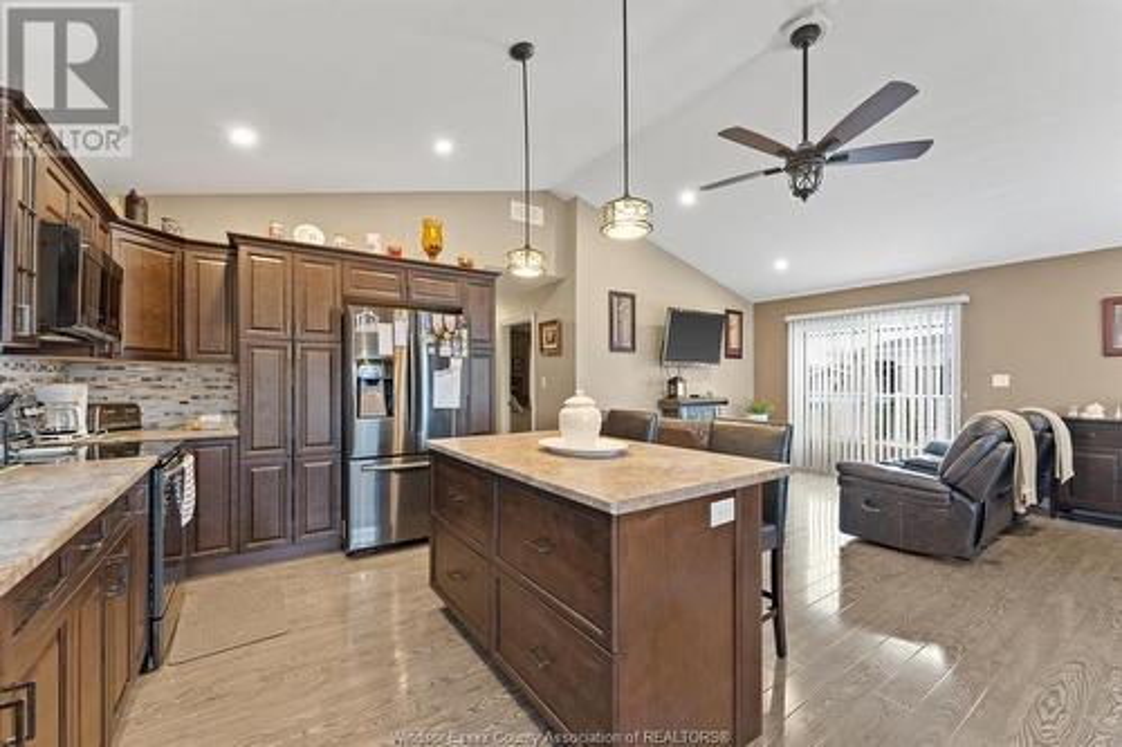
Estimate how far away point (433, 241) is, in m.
4.074
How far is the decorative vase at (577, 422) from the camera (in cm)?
214.8
